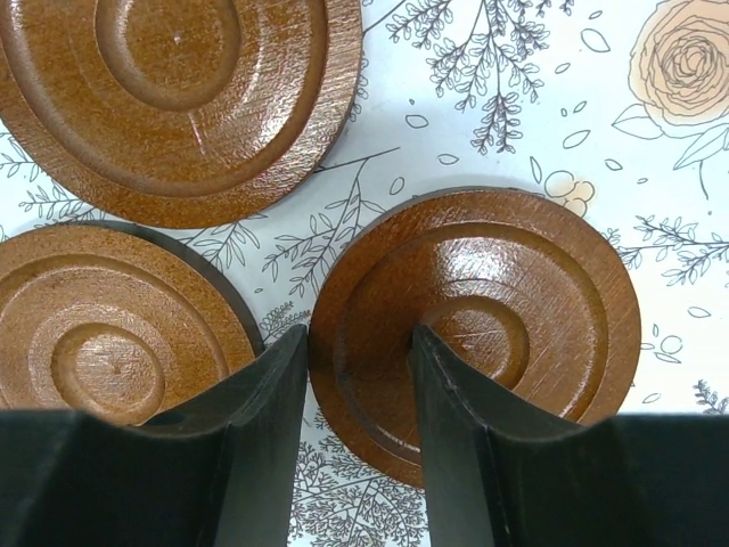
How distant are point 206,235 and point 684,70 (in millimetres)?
157

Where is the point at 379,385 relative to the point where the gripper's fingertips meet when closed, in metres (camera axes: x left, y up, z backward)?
(-0.007, -0.019, -0.009)

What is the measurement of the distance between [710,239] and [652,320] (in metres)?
0.032

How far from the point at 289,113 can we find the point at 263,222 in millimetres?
37

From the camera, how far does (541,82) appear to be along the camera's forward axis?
0.134m

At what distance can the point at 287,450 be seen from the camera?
10.2 centimetres

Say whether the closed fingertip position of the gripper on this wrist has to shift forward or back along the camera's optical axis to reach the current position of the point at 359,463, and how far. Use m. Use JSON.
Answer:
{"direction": "forward", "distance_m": 0.024}

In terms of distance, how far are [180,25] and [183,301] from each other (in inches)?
3.23

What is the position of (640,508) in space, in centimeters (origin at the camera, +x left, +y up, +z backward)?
(-2.0, -1.6, -3.1)

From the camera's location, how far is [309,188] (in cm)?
14.4

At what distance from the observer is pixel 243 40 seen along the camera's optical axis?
0.124 metres

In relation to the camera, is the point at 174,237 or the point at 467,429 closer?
the point at 467,429

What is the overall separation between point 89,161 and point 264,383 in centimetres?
9.3

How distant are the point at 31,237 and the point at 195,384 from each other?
0.229 feet

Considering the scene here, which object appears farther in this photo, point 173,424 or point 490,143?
point 490,143

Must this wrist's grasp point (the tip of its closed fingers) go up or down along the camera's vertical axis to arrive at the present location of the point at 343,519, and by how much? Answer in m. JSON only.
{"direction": "down", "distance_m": 0.079}

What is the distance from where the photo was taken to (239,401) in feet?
0.276

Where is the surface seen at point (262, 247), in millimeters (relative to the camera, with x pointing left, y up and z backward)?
(34, 10, -150)

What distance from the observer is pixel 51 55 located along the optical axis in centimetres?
12.6

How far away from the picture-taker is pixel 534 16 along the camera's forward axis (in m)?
0.129

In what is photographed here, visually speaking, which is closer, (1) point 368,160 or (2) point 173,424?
(2) point 173,424

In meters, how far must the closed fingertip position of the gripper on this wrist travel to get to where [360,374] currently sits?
0.016

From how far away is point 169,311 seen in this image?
0.148 metres

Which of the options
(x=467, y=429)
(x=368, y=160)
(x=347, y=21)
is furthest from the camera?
(x=368, y=160)

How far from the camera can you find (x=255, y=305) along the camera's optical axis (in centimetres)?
15.6

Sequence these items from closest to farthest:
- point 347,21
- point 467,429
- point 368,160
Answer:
point 467,429, point 347,21, point 368,160

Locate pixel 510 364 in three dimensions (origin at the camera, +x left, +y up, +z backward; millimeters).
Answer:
(-50, -29, -153)
